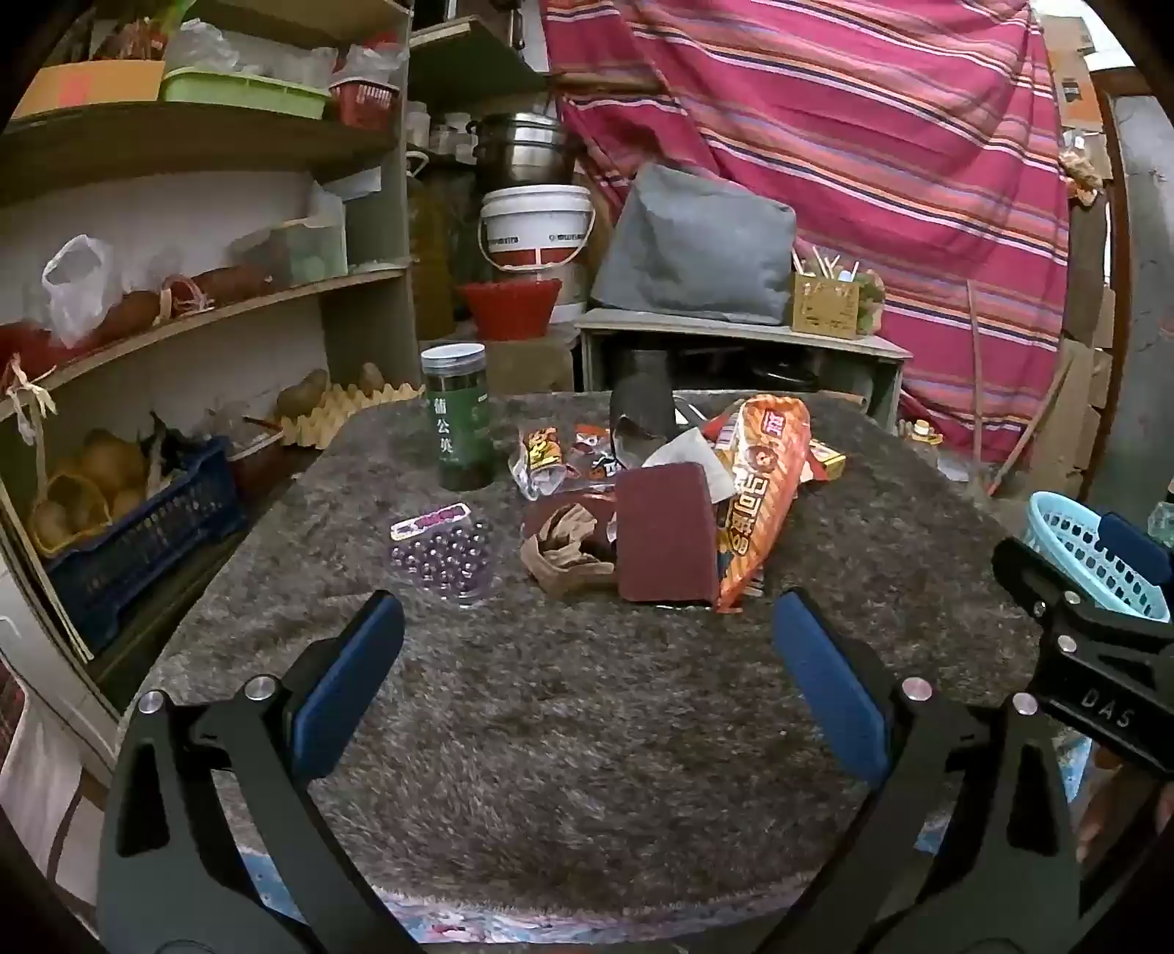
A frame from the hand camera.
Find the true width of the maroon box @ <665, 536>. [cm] 6.1 cm.
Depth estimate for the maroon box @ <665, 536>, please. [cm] 27.1 cm.
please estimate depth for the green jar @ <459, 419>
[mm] 382 mm.
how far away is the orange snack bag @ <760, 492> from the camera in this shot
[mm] 264 mm.
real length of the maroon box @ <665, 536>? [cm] 8.6 cm.
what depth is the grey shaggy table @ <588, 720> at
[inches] 7.8 in.
